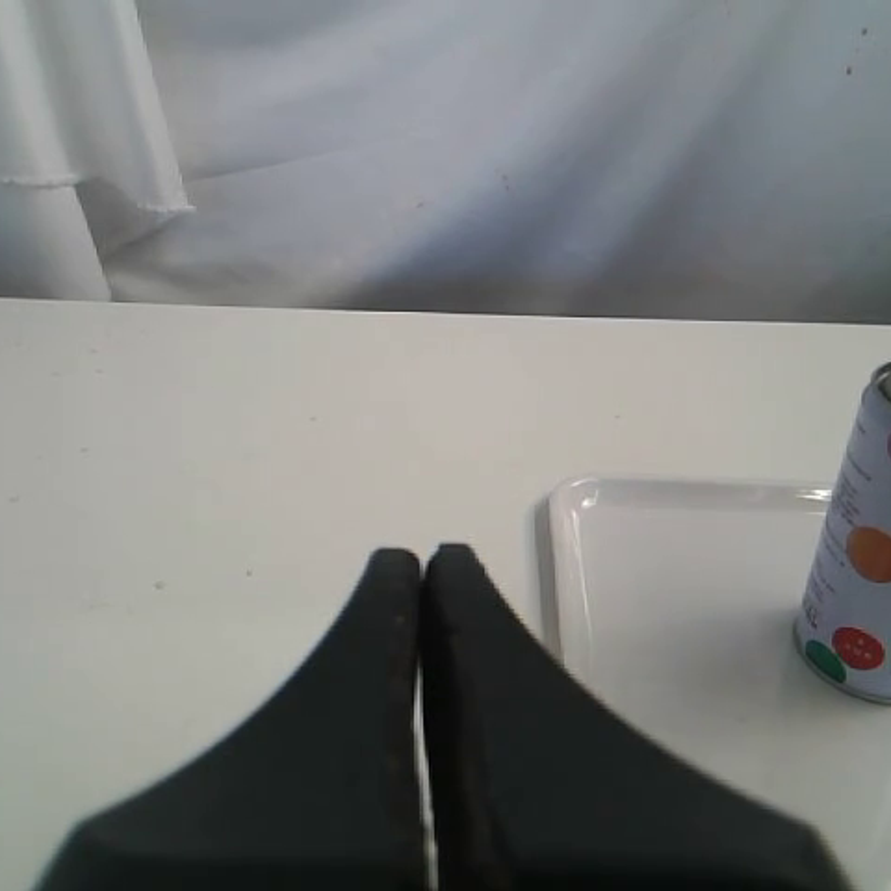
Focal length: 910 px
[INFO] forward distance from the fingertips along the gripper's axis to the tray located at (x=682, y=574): 288mm.
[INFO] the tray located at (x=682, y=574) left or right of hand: Right.
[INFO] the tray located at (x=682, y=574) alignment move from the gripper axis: Right 128mm, down 163mm.
